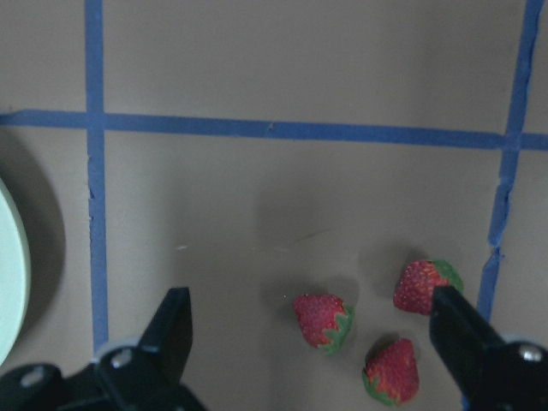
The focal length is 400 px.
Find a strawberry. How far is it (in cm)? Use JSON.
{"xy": [423, 274], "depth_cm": 22.1}
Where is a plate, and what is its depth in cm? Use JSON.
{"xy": [14, 246], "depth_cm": 22.3}
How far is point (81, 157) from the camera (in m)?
0.230
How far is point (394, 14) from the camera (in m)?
0.215
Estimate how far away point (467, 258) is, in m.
0.242
